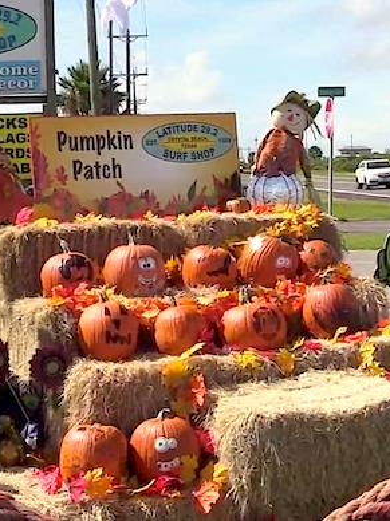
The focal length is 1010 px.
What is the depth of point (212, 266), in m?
6.551
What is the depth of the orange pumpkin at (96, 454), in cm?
511.5
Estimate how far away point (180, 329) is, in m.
5.711
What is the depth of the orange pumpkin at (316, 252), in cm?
668.0
